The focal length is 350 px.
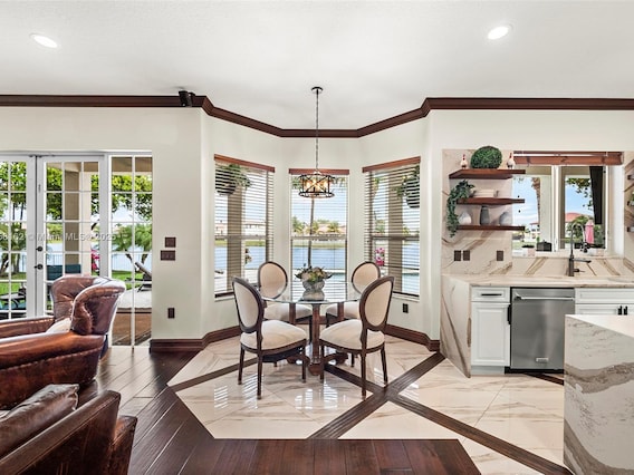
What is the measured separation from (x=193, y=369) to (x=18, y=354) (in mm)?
1361

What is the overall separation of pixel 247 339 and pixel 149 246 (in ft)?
6.65

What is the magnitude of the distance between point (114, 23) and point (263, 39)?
109 cm

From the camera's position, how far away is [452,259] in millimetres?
3935

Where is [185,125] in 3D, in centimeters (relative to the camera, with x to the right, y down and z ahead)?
(-149, -128, 402)

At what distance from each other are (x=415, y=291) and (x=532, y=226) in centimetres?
156

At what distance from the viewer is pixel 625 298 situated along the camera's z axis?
3145 millimetres

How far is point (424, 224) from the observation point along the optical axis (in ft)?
13.7

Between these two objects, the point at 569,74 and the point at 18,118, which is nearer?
the point at 569,74

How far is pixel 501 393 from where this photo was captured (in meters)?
2.89

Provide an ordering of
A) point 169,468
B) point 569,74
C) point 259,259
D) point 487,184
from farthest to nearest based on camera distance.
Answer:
point 259,259, point 487,184, point 569,74, point 169,468

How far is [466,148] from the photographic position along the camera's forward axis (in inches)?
153

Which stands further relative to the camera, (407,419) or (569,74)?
(569,74)

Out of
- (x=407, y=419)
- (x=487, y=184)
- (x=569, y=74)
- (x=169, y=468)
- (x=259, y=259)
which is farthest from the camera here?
(x=259, y=259)

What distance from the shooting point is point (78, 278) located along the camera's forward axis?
345 cm

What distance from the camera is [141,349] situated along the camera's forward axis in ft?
13.4

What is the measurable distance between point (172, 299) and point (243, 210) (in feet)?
4.69

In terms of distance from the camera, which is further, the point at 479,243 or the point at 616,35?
the point at 479,243

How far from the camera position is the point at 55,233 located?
4143 mm

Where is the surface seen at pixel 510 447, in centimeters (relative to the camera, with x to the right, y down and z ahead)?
(123, 133, 214)

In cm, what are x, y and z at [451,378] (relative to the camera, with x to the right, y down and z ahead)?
(127, 133, 321)

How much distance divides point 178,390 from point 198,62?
2.90 metres

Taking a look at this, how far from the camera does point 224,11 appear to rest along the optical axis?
2443 mm
